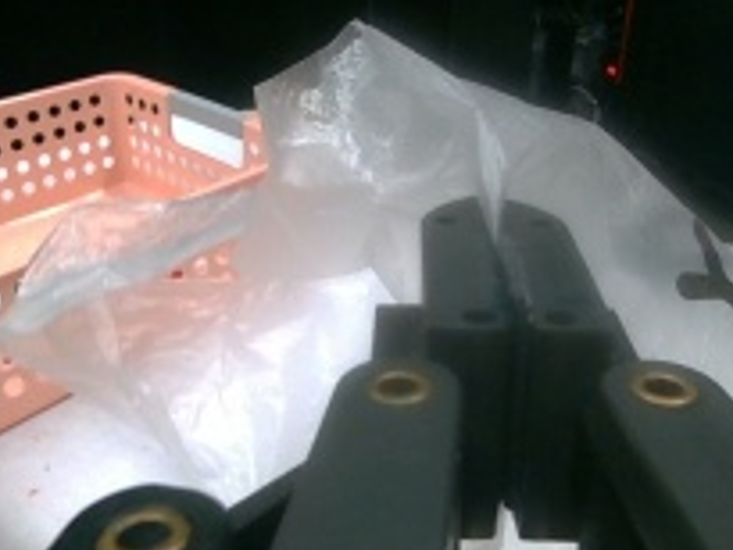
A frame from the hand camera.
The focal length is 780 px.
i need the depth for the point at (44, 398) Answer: approximately 0.4 meters
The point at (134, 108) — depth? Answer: approximately 0.6 meters
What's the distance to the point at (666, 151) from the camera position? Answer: approximately 2.0 meters
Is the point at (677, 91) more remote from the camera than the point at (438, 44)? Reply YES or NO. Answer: YES
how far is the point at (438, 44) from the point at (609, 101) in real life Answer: approximately 0.6 meters
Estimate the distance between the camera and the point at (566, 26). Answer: approximately 1.9 meters
